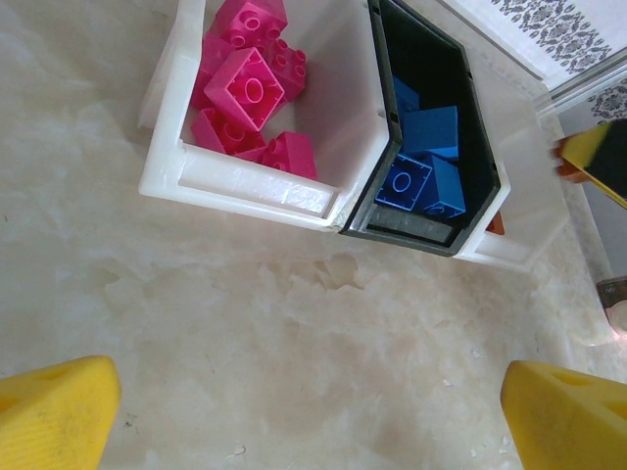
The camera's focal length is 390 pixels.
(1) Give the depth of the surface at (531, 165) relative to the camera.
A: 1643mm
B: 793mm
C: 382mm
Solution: C
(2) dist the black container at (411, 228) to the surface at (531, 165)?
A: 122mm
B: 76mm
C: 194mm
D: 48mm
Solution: C
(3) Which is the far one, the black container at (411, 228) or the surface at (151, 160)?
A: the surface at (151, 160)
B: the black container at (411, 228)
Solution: B
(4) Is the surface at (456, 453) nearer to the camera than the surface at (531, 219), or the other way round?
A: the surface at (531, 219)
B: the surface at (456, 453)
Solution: B
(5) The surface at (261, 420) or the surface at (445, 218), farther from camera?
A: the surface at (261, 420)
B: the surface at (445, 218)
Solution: B
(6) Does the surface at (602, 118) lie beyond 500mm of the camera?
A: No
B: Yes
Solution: B
